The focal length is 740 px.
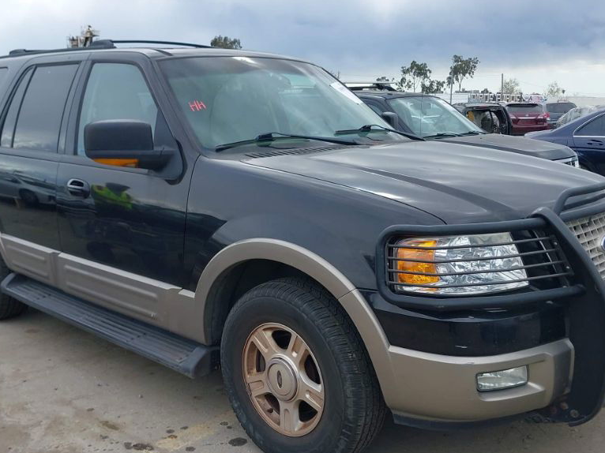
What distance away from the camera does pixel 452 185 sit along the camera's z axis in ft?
10.2

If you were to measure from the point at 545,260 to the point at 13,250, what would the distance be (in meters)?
3.54

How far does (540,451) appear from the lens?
11.5 feet

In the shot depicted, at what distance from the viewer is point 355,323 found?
2.89m

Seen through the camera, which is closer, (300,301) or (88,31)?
(300,301)

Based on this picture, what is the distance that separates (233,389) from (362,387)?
0.79m

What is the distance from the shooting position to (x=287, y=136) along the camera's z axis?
3963 mm

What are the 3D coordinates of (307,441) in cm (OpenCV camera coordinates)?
(2, 93, 318)

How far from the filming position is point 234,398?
11.4 ft

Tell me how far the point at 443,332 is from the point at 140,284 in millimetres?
1775

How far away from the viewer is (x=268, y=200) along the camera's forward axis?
322 centimetres

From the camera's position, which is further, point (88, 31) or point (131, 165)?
point (88, 31)

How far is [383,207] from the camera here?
113 inches

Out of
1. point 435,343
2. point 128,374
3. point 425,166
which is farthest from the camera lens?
point 128,374

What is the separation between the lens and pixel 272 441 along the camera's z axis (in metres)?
3.34

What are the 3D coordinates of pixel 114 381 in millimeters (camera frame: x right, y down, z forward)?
(-1127, 929, 4374)

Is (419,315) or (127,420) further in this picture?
(127,420)

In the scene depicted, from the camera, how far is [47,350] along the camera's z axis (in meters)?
4.91

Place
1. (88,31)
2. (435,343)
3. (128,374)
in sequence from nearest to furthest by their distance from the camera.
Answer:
1. (435,343)
2. (128,374)
3. (88,31)

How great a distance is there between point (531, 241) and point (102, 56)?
278 cm

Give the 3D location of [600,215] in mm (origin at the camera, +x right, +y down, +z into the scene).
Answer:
(1288, -49, 3250)

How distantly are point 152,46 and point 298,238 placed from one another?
6.57ft

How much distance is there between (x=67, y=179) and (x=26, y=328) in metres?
1.66
